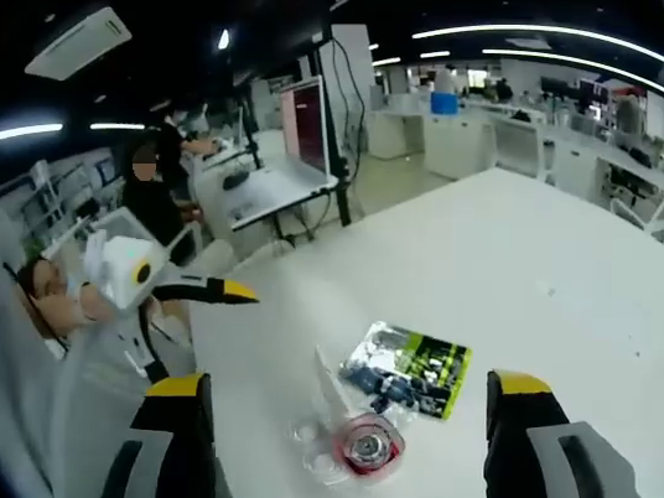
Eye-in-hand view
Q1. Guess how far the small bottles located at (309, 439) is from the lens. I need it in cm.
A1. 16.5

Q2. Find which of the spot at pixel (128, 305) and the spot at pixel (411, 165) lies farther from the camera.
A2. spot at pixel (411, 165)

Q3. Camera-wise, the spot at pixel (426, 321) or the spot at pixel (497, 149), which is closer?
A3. spot at pixel (426, 321)

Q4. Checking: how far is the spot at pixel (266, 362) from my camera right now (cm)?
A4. 37.6

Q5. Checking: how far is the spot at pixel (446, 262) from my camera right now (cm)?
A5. 48.8

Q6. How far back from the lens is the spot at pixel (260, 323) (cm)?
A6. 44.8

